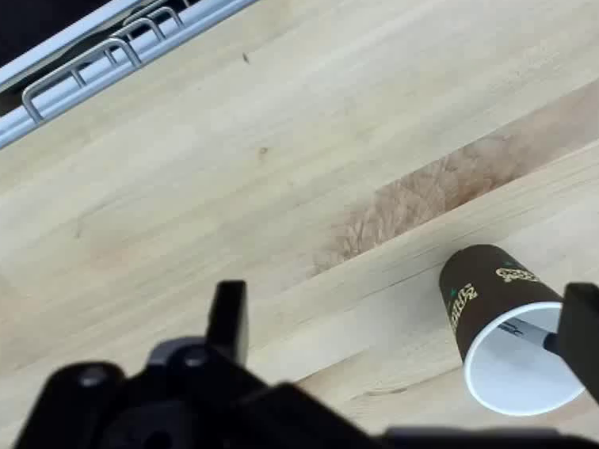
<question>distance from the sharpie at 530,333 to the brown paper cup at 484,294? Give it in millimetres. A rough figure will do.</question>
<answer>45 millimeters</answer>
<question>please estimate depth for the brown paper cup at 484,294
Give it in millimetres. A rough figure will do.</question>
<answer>381 millimeters</answer>
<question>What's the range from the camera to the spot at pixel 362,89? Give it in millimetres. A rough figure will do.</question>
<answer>394 millimeters</answer>
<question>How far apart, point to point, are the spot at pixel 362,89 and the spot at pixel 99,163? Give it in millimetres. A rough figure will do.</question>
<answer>188 millimeters</answer>
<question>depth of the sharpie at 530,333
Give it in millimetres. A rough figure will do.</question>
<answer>391 millimeters</answer>
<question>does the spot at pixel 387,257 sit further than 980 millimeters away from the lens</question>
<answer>nope</answer>
